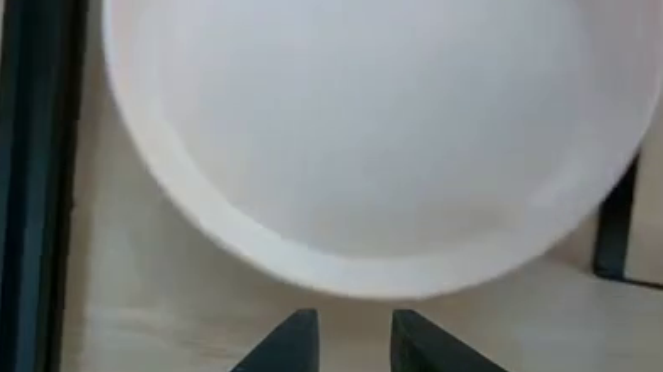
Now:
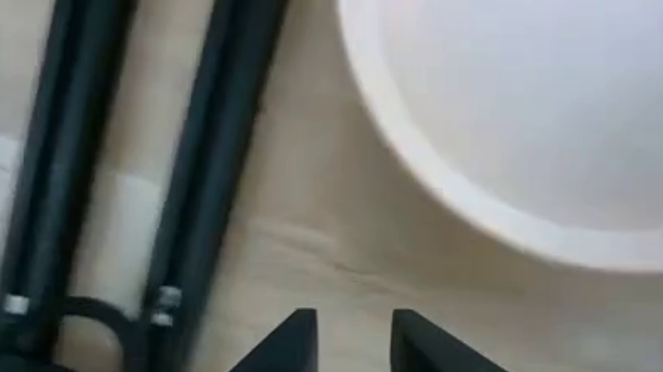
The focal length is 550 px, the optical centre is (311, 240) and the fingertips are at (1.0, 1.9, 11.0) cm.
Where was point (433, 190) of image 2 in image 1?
[240, 252]
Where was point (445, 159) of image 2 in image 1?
[252, 221]
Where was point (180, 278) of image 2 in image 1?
out of view
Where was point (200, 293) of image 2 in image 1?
out of view
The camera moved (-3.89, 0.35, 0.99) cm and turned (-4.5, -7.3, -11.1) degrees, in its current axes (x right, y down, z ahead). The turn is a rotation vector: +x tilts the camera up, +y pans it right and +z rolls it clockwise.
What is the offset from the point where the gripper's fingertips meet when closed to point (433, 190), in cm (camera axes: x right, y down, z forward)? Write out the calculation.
Same point in image 1: (240, 252)
Lens distortion: small
Corrected for the turn = (240, 252) rotated by (4.5, 7.3, 11.1) degrees = (313, 202)
Parallax in x = 313 − 433 = -120 px
Pixels from centre = 313 − 311 = 2 px
Depth = (focal length × move right − pixels from centre × move ahead) ÷ parallax = (550 × (-3.89) − 2 × 0.99) ÷ (-120) = (-2139.5 − 1.98) ÷ (-120) = -2141.48 ÷ (-120) = 17.8 cm
Right of the camera = (x − centre x) × depth ÷ focal length = (433 − 311) × 17.8 ÷ 550 = 3.9 cm
Down from the camera = (y − centre y) × depth ÷ focal length = (190 − 240) × 17.8 ÷ 550 = -1.6 cm
Offset = (right, down, depth) − fingertips = (3.9, -1.6, 17.8) − (1.0, 1.9, 11.0) = (2.9, -3.5, 6.8) cm
Between the fingers? no
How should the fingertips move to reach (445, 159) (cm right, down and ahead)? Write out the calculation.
Same point in image 1: (252, 221)
Lens distortion: small
Corrected for the turn = (252, 221) rotated by (4.5, 7.3, 11.1) degrees = (331, 174)
Parallax in x = 331 − 445 = -114 px
Pixels from centre = 331 − 311 = 20 px
Depth = (focal length × move right − pixels from centre × move ahead) ÷ parallax = (550 × (-3.89) − 20 × 0.99) ÷ (-114) = (-2139.5 − 19.8) ÷ (-114) = -2159.3 ÷ (-114) = 18.9 cm
Right of the camera = (x − centre x) × depth ÷ focal length = (445 − 311) × 18.9 ÷ 550 = 4.6 cm
Down from the camera = (y − centre y) × depth ÷ focal length = (159 − 240) × 18.9 ÷ 550 = -2.8 cm
Offset = (right, down, depth) − fingertips = (4.6, -2.8, 18.9) − (1.0, 1.9, 11.0) = (3.6, -4.7, 7.9) cm
Between the fingers? no
